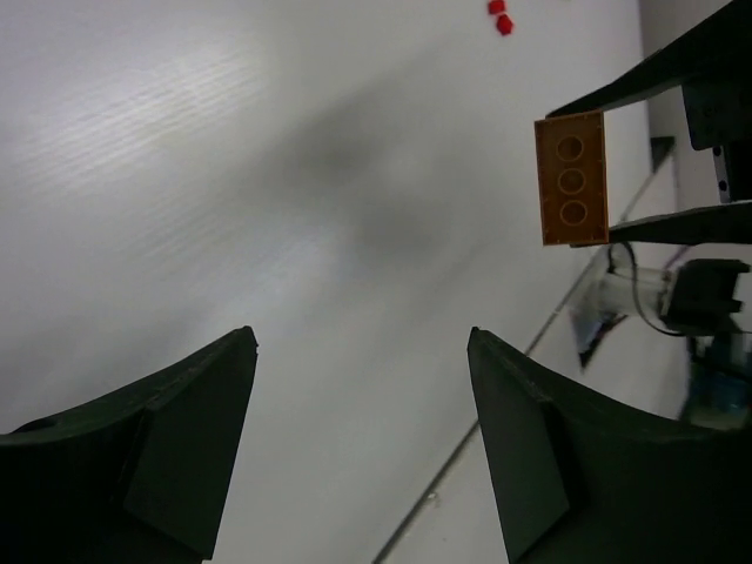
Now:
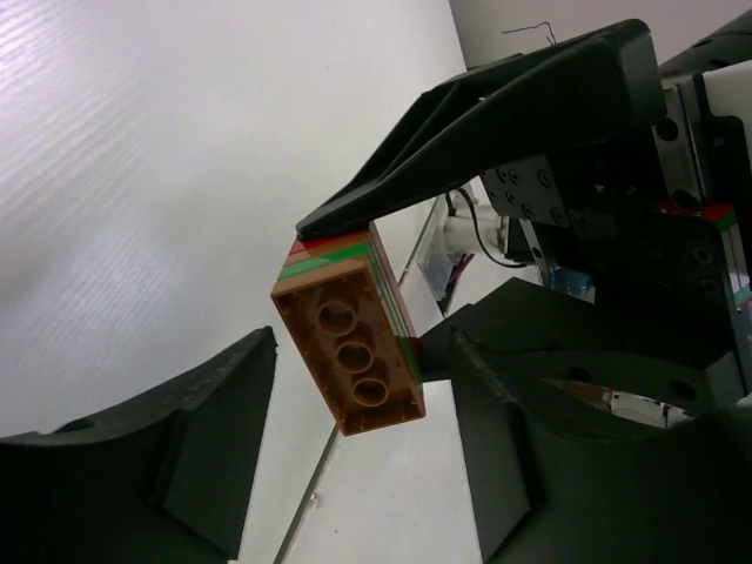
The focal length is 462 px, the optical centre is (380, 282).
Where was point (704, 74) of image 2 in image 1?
moved
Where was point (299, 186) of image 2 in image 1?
[484, 209]
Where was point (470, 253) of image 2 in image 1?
[623, 313]
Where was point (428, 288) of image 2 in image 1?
[573, 337]
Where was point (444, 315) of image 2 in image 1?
[584, 367]
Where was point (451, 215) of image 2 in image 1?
[610, 272]
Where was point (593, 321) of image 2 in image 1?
out of view
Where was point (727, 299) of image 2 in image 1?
out of view
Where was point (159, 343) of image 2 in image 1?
[357, 305]
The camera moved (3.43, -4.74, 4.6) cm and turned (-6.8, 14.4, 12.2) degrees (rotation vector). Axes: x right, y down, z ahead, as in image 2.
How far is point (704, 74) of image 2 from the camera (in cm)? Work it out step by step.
Match in image 1: it moved, so can't triangulate
Estimated depth ≈ 10.9 cm
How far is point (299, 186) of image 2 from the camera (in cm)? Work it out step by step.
Match in image 1: (484, 209)
Lens distortion: small
With the camera's turn undone = (484, 209) rotated by (6.8, -14.4, -12.2) degrees = (344, 145)
Disparity in x = 344 - 299 = 45 px
Pixels from centre = 344 - 380 = -36 px
Depth = (focal length * move right - pixels from centre * move ahead) / disparity = (462 * 3.43 - (-36) * 4.6) / 45 = (1584.66 - (-165.6)) / 45 = 1750.26 / 45 = 38.9 cm
